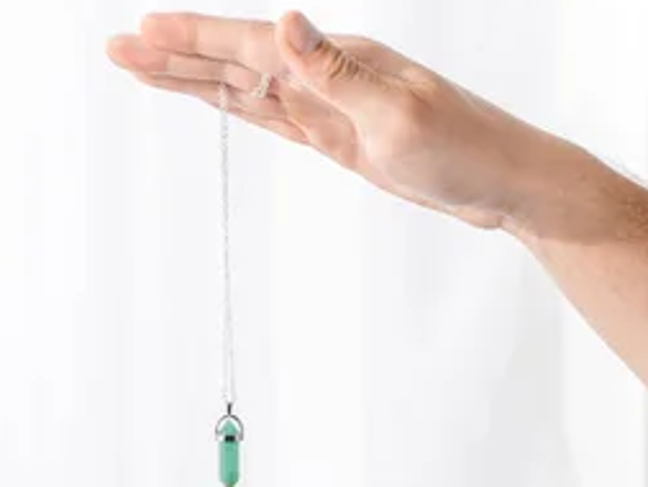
The depth at the silver chain is 113.1 centimeters.
